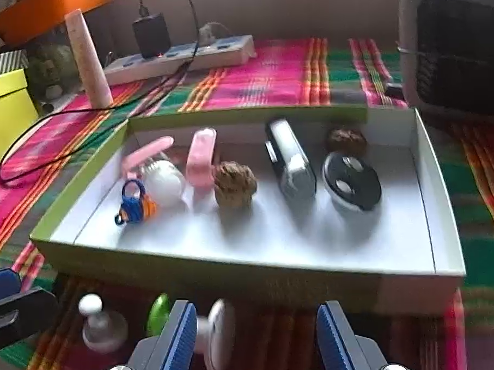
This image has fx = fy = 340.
Would a ruler show the walnut at (233, 178) as wider than 10 millimeters?
A) Yes B) No
A
Estimate the distance that separates the walnut at (233, 178) and the power strip at (230, 50).
A) 1429 millimeters B) 658 millimeters C) 303 millimeters
C
between the walnut at (233, 178) and the power strip which is further from camera
A) the walnut B) the power strip
B
